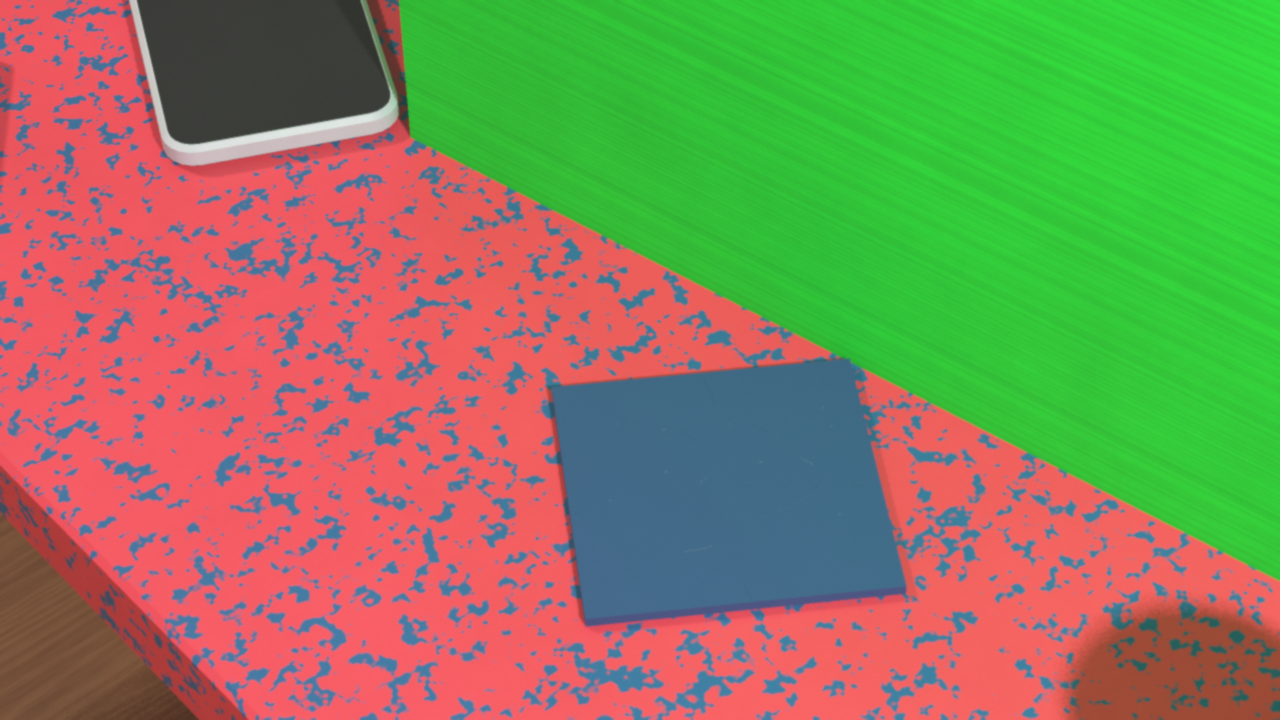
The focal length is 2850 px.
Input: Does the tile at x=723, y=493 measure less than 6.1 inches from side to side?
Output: Yes
